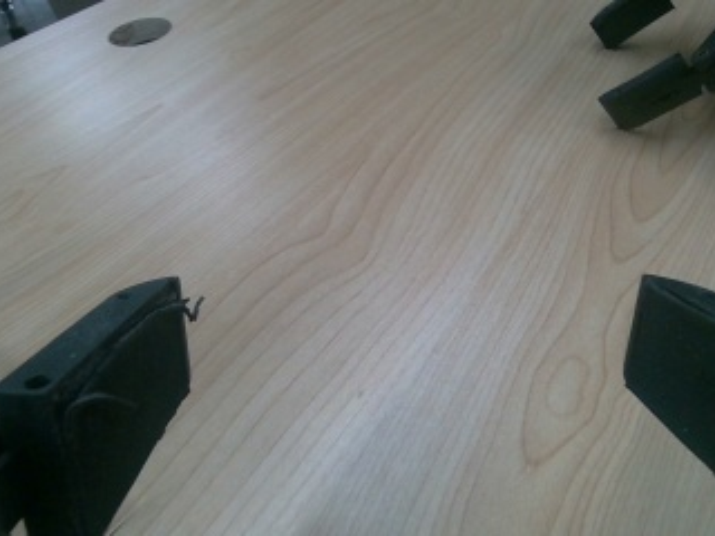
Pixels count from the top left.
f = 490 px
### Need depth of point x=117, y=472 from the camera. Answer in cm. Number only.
6.9

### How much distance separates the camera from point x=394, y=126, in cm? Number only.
27.6

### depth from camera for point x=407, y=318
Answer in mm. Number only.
191

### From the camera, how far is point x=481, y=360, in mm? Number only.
177

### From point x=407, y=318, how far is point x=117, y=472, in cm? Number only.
13.3

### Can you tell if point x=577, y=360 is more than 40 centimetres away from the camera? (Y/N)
N

